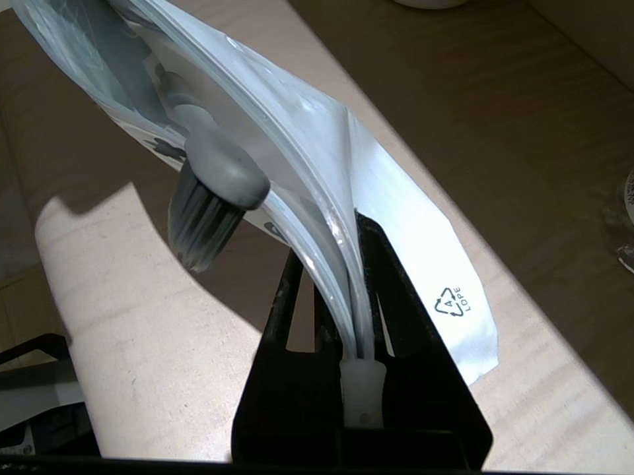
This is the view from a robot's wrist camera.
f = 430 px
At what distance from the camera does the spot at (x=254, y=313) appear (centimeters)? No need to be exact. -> 20
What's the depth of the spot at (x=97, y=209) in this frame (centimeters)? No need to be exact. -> 22
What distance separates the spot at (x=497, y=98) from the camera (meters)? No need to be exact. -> 0.26
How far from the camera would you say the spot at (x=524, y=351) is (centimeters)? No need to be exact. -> 20
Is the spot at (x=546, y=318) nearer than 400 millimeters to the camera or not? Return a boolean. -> true
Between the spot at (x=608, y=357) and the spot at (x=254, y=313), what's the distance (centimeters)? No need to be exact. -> 16
